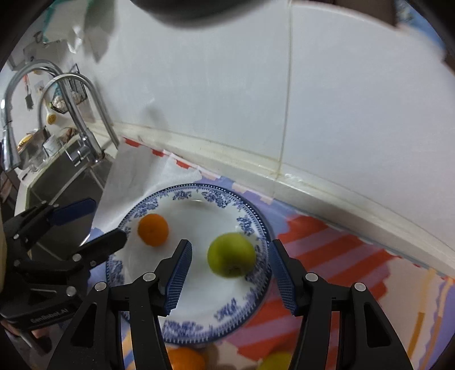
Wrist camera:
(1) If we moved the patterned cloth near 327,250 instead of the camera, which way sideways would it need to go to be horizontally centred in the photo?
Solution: Left.
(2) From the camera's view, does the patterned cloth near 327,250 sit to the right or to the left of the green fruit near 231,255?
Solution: Right.
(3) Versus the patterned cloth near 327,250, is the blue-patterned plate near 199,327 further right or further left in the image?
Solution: Left.
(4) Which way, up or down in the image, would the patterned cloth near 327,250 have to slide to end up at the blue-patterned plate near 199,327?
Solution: Down.
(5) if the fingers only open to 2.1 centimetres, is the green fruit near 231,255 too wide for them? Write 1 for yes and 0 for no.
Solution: 1
